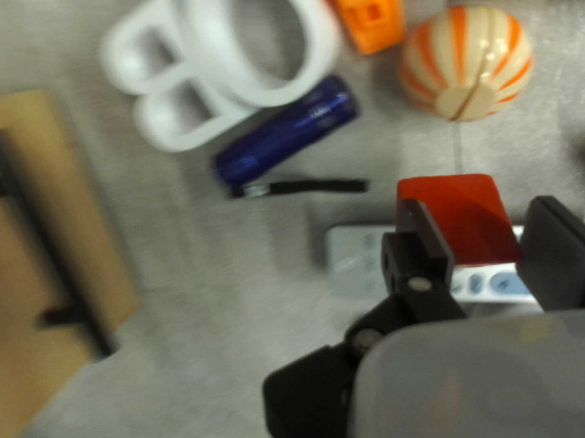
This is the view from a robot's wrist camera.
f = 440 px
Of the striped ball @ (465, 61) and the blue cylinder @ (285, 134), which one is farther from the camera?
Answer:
It's the blue cylinder.
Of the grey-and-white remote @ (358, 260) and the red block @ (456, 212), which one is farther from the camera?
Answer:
It's the grey-and-white remote.
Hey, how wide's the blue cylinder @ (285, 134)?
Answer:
It's about 0.021m across.
